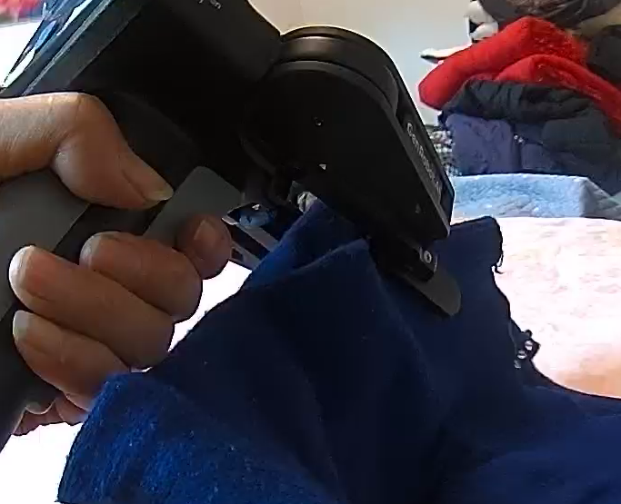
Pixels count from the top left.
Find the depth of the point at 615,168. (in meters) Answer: 1.801 m
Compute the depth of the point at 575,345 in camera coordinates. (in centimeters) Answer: 41.8 cm
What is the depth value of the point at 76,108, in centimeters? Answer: 17.2 cm
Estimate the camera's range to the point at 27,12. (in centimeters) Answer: 227.2 cm
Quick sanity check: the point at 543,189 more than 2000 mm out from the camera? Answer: no
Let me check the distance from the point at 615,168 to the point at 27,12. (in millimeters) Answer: 2070 mm
